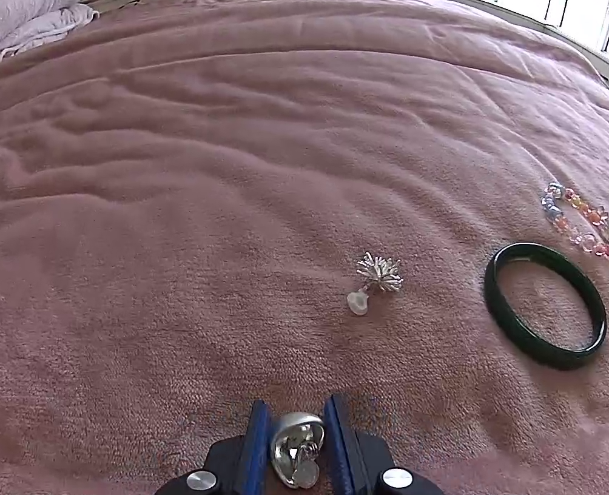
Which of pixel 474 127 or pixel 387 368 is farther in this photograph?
pixel 474 127

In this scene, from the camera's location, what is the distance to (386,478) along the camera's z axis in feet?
0.209

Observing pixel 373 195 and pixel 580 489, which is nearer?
pixel 580 489

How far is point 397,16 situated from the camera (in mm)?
569

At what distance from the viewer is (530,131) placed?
312 millimetres

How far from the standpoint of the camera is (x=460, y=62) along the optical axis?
0.464m

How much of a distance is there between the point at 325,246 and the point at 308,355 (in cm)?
6.0

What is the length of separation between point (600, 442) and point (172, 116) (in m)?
0.379

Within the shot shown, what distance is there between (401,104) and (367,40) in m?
0.221

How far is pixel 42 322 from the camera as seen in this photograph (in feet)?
0.454

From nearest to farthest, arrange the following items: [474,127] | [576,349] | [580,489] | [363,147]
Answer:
[580,489] → [576,349] → [363,147] → [474,127]

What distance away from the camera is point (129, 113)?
327 millimetres

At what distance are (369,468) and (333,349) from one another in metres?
0.063

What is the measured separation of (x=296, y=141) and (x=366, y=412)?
20.4cm

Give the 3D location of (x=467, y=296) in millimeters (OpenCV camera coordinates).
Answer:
(73, 20, 155)

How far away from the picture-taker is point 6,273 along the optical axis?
6.59 inches

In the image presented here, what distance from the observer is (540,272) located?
0.172 m

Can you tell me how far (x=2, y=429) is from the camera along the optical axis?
9.9 cm

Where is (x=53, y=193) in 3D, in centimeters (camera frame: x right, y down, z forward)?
(-19.1, -5.1, 23.9)

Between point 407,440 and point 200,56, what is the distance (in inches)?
18.88

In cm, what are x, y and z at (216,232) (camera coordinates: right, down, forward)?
(-4.4, -0.8, 18.5)

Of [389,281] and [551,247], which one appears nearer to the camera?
[389,281]

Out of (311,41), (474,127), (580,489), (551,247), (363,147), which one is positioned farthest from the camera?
(311,41)
